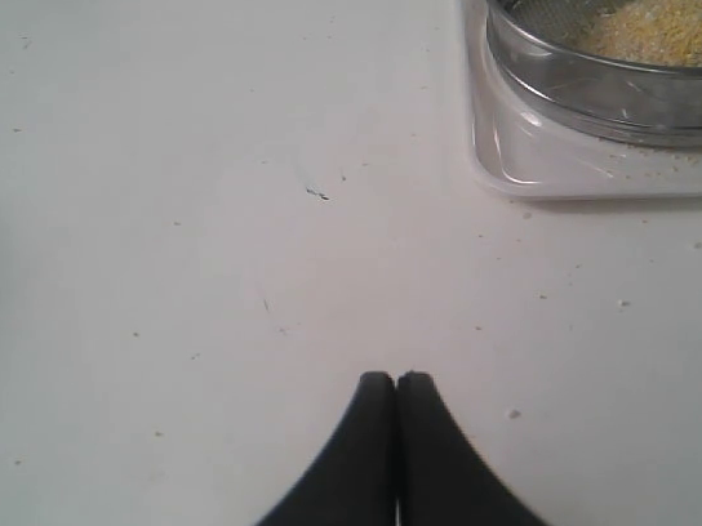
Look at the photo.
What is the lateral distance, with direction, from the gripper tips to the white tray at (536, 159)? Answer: right 7.4 cm
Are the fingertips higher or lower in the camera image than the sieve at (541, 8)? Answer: lower
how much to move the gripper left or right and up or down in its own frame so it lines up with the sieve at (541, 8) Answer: right 9.9 cm and up 7.3 cm
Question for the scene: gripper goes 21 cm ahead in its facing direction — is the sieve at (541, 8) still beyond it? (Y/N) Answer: Y
